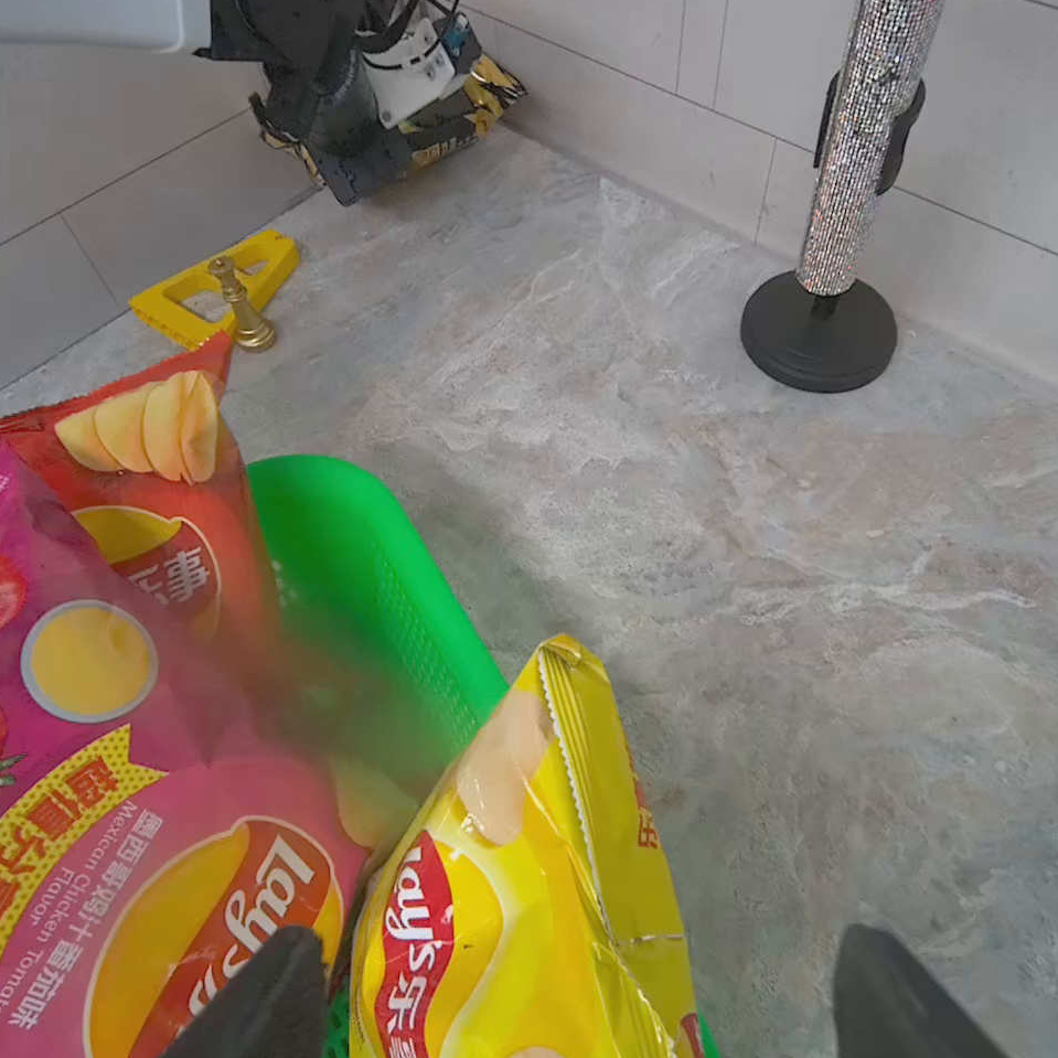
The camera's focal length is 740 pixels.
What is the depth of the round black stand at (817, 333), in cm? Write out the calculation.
Real span ≈ 11.1 cm
Edges: (741, 322), (895, 346)
Span in pixels = √((895 - 741)² + (346 - 322)²) = 156 px
Depth = focal length × real span / span in pixels = 740 × 11.1 / 156 = 52.7 cm
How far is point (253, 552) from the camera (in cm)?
33.3
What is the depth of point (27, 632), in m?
0.250
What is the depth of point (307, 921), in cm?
27.6
